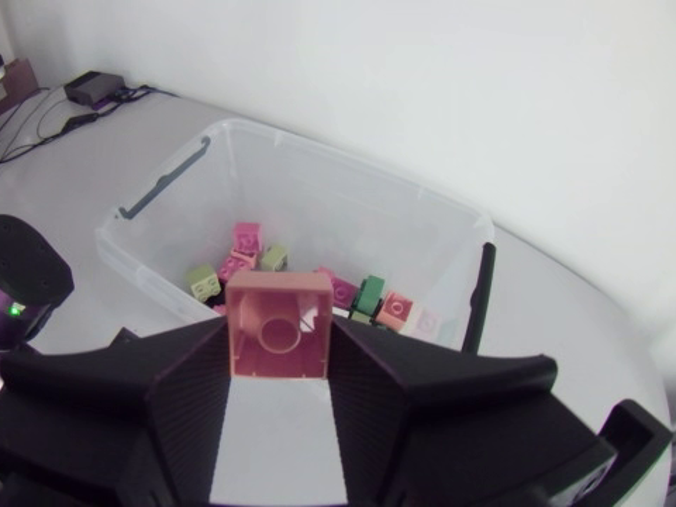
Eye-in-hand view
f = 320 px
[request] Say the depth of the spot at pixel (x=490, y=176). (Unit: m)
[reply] I'd estimate 0.468 metres.
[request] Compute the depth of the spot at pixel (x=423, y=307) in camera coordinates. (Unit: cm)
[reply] It's roughly 32.9 centimetres from the lens.
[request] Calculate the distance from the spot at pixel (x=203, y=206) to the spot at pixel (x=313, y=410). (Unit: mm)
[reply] Somewhere around 247 millimetres.
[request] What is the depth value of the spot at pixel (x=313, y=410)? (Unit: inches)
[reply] Depth: 12.1 inches.
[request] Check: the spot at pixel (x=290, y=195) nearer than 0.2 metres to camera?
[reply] Nope
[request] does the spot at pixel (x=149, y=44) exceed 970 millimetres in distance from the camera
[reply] Nope
